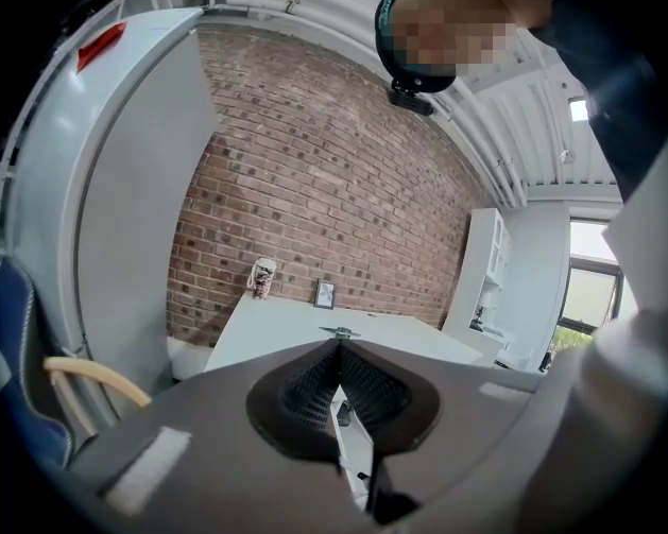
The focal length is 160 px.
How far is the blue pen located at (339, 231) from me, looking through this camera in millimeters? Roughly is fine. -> Can't see any blue pen
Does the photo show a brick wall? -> Yes
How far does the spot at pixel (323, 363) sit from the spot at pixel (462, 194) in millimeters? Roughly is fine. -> 1881
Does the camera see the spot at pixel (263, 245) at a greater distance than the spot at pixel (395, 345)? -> Yes
